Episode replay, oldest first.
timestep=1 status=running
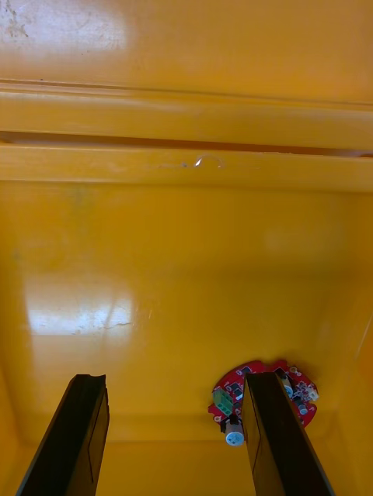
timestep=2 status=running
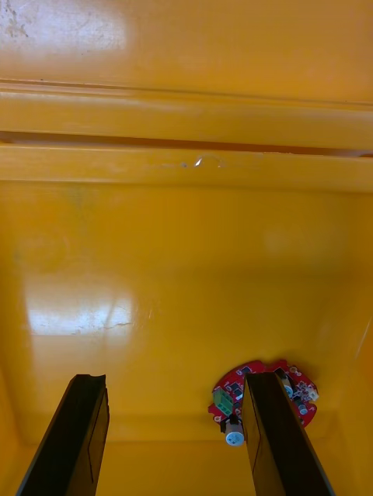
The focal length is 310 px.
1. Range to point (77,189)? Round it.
About 8 inches
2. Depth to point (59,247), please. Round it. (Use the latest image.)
About 8 inches
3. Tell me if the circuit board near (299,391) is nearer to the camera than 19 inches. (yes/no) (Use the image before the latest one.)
Yes
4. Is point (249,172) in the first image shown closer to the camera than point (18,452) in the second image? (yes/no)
Yes
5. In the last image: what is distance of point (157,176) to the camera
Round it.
About 5 inches
